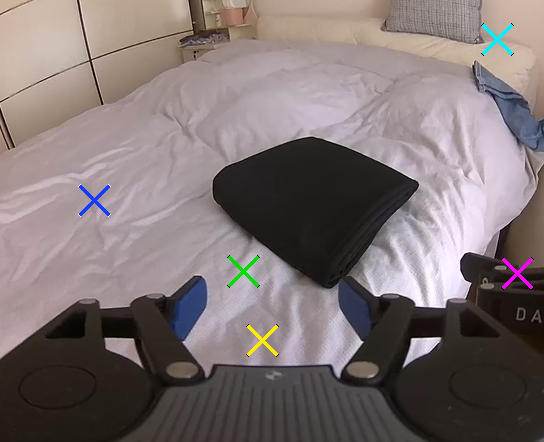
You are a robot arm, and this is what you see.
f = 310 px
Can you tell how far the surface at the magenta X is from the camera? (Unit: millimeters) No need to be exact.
110 mm
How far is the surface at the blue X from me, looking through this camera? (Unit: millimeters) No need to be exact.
591 mm
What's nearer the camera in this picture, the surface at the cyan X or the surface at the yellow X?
the surface at the yellow X
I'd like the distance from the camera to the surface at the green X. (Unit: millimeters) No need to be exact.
379 mm
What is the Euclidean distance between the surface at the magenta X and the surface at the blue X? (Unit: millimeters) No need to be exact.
698 mm
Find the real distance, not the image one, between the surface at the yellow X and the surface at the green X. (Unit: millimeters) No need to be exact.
99 mm
